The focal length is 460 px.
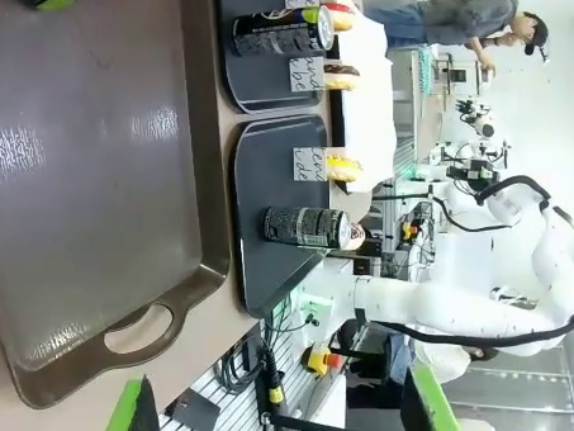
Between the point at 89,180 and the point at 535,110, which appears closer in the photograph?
the point at 89,180

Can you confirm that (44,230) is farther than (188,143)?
No

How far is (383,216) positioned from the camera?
9.004 feet

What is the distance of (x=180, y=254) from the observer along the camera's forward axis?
452mm

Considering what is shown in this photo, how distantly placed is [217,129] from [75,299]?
0.738ft

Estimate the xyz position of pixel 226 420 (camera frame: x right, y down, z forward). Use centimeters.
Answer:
(-11.7, 40.9, 85.2)

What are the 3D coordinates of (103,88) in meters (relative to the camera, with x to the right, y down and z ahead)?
(-0.146, -0.105, 0.342)

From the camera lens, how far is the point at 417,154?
2645 mm

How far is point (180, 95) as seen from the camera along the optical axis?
43.7 cm

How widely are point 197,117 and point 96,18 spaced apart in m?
0.155

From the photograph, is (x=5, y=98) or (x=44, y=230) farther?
(x=44, y=230)

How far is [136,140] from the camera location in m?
0.383

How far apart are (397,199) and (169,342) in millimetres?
2440

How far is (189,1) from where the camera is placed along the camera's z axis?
424 millimetres

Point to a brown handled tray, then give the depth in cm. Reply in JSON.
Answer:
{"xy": [81, 181], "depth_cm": 32.9}

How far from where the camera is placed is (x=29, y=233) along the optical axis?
0.284m

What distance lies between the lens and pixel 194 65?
44.1 centimetres

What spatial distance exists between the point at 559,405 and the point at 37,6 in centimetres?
447.2
